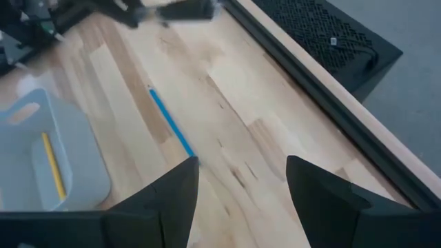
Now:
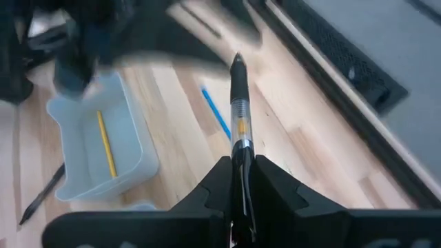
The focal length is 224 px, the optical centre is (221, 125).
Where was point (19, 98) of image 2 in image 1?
out of view
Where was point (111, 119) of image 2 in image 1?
[57, 138]
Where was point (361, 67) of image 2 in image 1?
[343, 29]
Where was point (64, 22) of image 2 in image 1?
[0, 35]
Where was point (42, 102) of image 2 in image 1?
out of view
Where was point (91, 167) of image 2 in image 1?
[40, 196]
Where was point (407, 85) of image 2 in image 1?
[406, 40]
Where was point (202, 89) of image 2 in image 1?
[150, 89]
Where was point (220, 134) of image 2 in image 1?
[173, 140]
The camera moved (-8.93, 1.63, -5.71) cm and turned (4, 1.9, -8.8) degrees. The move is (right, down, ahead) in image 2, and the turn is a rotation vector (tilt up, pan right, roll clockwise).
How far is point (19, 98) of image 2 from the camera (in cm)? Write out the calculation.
Same point in image 1: out of view, so can't triangulate
Depth ≈ 48.8 cm
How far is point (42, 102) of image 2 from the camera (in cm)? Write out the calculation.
Same point in image 1: out of view, so can't triangulate
Depth ≈ 49.1 cm
